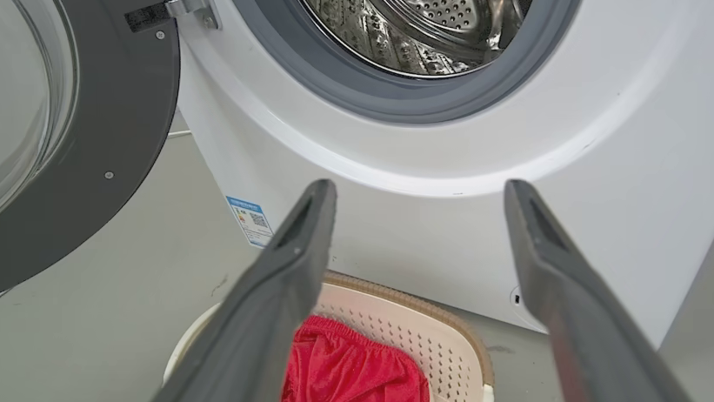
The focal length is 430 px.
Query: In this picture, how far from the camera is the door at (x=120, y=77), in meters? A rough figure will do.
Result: 0.43
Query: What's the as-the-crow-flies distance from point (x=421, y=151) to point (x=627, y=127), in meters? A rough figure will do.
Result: 0.20
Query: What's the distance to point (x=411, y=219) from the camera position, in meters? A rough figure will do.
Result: 0.51
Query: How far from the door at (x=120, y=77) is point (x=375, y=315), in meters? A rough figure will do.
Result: 0.37
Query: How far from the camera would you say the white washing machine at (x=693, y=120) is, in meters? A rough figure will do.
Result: 0.28
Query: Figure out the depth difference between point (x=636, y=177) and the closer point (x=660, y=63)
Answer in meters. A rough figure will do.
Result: 0.06
